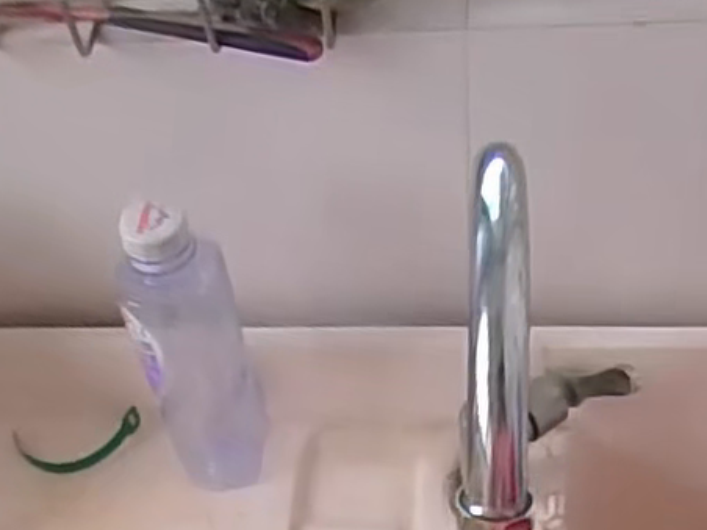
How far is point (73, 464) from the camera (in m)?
0.62
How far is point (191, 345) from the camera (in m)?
0.52
